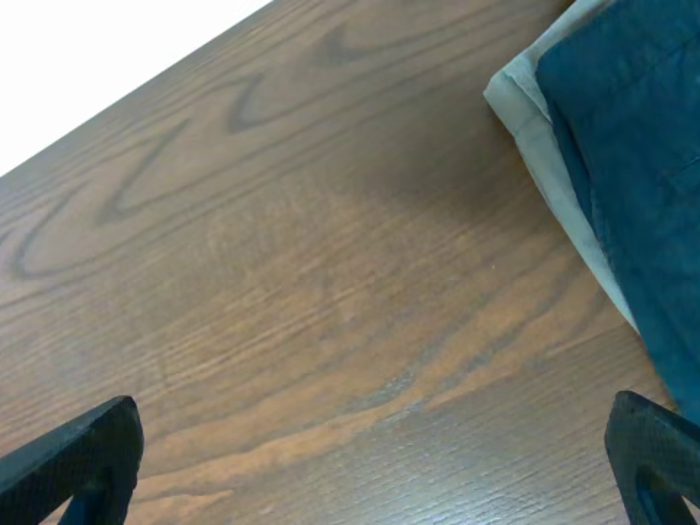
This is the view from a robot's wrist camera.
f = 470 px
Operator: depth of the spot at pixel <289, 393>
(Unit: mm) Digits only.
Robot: 311
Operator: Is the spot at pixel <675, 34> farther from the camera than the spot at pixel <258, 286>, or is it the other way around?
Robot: spot at pixel <258, 286>
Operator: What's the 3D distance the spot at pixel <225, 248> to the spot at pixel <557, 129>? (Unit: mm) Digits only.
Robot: 240
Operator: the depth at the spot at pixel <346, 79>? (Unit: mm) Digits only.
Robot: 354
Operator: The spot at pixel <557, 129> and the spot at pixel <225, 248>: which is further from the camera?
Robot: spot at pixel <225, 248>
